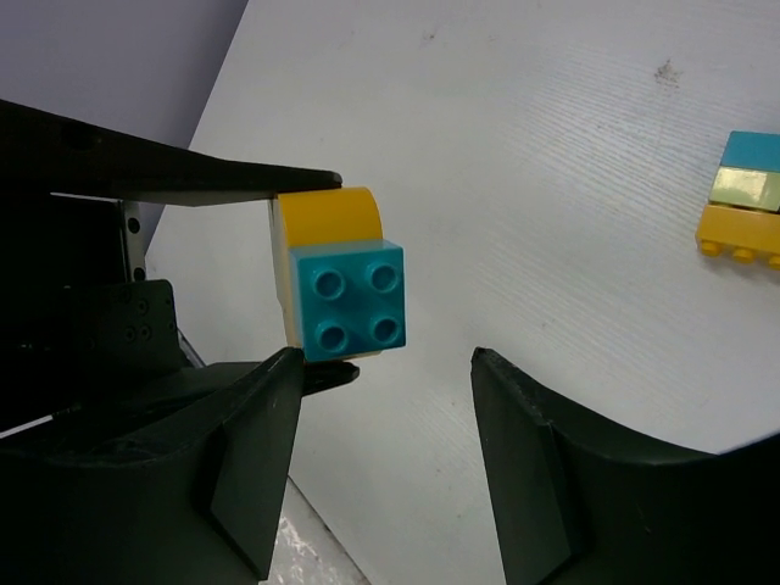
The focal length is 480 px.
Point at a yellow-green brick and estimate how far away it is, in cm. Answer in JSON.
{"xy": [740, 188], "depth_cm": 24.8}
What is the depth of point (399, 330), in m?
0.143
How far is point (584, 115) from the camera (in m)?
0.327
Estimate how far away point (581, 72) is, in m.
0.330
